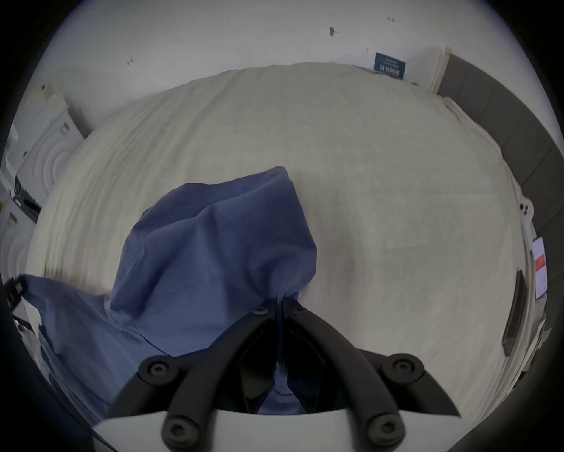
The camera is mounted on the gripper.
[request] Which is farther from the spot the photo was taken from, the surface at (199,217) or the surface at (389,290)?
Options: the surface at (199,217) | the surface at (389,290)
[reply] the surface at (199,217)
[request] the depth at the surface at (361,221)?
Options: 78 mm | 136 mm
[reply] 136 mm
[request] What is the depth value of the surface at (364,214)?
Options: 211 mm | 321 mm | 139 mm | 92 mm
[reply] 139 mm
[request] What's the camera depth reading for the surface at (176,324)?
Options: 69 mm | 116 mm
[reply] 116 mm
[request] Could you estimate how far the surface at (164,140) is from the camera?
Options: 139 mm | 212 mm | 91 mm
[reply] 212 mm
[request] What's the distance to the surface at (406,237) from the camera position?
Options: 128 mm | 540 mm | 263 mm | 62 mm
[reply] 128 mm
